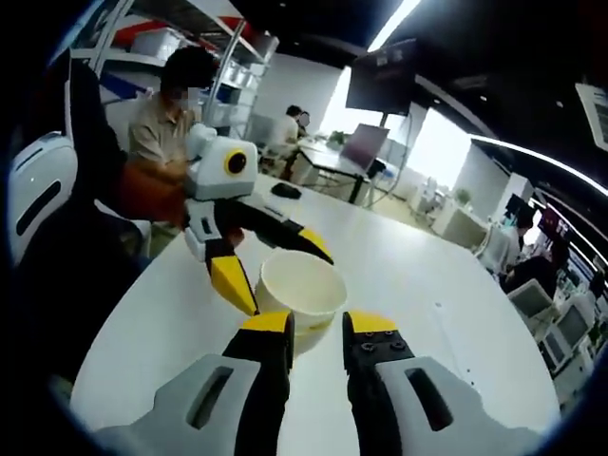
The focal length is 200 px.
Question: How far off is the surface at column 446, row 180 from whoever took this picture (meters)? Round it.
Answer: 4.77

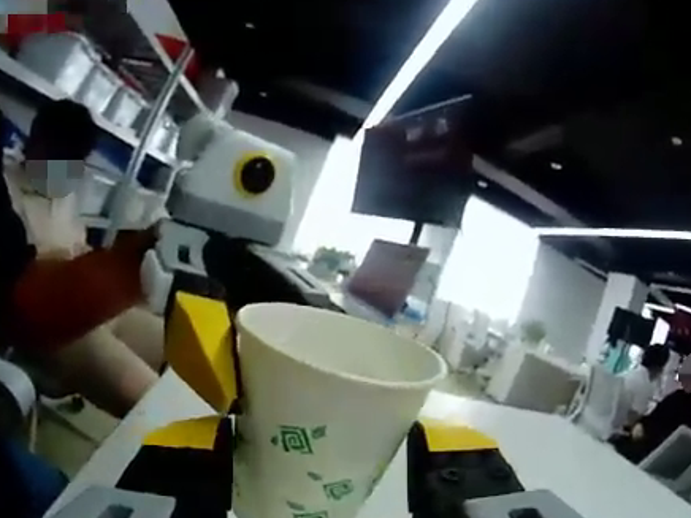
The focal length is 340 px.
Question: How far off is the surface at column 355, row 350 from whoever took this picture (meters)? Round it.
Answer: 0.15

